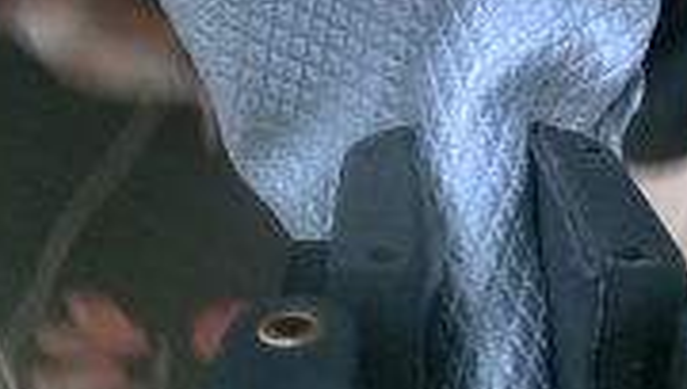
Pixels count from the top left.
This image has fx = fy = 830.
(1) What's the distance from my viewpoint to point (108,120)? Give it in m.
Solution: 0.147 metres.
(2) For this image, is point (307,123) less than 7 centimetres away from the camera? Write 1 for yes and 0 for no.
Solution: 0
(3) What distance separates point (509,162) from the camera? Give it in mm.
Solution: 91 millimetres.
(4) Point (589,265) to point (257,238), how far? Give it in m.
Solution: 0.110 metres.
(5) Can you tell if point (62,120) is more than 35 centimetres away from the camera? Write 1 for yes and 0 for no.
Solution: 0
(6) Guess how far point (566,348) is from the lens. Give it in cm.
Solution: 8.1 centimetres.
